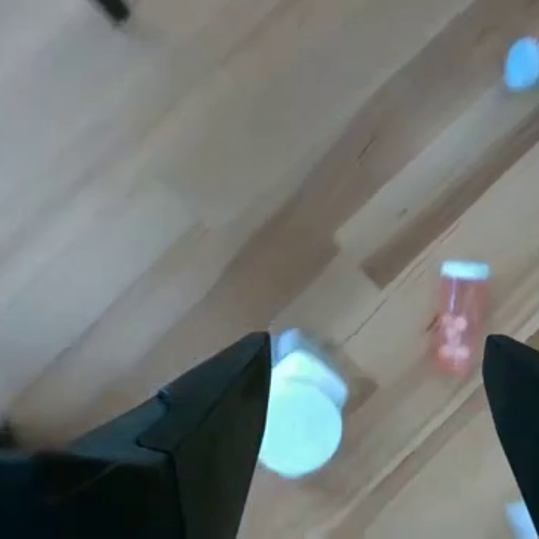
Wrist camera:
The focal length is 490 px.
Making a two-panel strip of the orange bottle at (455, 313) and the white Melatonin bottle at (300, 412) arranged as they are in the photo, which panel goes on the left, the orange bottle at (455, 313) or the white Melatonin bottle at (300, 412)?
The white Melatonin bottle.
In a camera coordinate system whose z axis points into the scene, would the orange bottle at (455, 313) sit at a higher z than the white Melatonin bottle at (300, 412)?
Yes.
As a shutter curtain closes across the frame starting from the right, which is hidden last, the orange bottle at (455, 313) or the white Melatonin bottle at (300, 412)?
The white Melatonin bottle.
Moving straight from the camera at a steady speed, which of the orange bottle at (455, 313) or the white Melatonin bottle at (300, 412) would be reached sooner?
The white Melatonin bottle.
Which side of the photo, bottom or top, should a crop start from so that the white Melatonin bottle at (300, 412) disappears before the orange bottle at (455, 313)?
Bottom.
